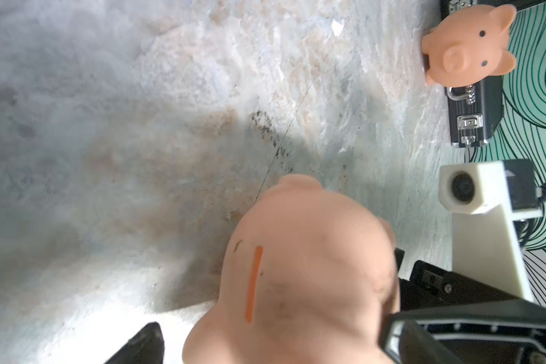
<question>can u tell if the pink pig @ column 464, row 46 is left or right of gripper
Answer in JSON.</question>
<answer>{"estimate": "right"}</answer>
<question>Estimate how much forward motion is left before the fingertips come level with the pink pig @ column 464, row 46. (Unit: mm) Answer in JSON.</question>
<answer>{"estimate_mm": 341}</answer>
